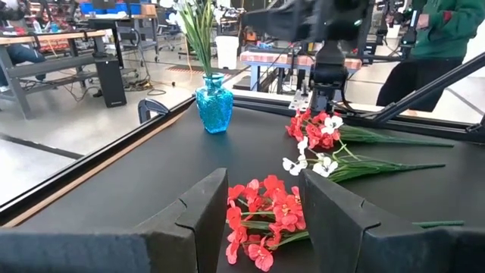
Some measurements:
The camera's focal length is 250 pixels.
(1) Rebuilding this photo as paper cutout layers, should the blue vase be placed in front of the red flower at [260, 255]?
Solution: no
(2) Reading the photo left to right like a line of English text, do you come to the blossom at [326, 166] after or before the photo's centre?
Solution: after
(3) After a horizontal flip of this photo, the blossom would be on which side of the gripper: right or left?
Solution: left
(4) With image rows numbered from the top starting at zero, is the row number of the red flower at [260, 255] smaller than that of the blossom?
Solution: no
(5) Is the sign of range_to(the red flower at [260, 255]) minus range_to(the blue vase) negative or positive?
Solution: negative
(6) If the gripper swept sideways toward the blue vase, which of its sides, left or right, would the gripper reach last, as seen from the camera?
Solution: left
